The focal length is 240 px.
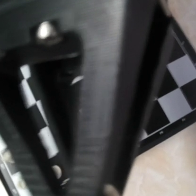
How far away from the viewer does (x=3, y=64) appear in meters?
0.074

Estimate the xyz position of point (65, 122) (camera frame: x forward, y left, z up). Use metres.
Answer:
(0.105, 0.014, -0.011)

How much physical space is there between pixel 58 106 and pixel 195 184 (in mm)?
242

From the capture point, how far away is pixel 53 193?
0.236ft

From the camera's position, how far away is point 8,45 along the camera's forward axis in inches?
2.54

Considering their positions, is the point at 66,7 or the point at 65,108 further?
the point at 65,108

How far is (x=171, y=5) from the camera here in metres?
0.324

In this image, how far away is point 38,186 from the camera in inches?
2.90

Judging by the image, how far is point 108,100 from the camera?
0.057m

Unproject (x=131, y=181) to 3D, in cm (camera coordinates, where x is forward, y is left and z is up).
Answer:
(27.6, -3.9, -9.9)

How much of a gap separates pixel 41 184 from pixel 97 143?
0.086ft

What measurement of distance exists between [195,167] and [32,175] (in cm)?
25.8

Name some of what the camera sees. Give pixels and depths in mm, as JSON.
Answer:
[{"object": "board", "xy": [180, 93], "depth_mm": 282}]

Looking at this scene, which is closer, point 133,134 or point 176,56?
point 133,134

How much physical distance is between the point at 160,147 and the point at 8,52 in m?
0.251

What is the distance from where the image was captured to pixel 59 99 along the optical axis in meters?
0.108

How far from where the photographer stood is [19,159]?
0.074 metres

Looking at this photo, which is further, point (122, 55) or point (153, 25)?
point (153, 25)
